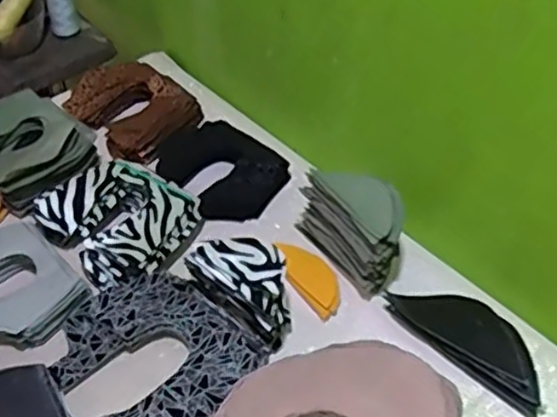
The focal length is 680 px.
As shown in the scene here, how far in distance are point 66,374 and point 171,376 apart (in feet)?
0.349

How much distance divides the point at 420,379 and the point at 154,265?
285mm

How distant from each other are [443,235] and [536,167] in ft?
0.412

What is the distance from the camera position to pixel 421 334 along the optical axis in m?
0.698

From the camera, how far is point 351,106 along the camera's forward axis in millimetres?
773

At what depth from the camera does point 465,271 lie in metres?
0.725

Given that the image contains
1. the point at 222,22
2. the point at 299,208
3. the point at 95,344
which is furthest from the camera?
the point at 222,22

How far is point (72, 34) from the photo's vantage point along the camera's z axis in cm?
109.8

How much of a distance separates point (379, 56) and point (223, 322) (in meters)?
0.303

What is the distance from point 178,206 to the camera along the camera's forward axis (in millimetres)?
758

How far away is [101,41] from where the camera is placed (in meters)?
1.083

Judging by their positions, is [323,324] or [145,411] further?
[323,324]

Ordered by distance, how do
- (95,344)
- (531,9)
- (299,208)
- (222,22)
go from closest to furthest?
(531,9) < (95,344) < (299,208) < (222,22)

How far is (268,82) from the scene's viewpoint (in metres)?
0.874

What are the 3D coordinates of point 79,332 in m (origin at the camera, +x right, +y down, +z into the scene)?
(-0.206, 0.129, 0.679)

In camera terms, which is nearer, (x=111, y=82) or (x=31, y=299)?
(x=31, y=299)

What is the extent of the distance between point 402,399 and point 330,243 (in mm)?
210

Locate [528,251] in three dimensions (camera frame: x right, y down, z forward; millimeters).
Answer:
(219, 42, 668)

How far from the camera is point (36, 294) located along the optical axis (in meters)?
0.671

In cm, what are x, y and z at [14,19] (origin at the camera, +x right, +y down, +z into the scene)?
(-41.9, -30.1, 105.6)

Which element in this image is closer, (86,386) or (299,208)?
(86,386)

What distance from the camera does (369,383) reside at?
2.020ft

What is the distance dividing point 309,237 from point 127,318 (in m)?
0.235
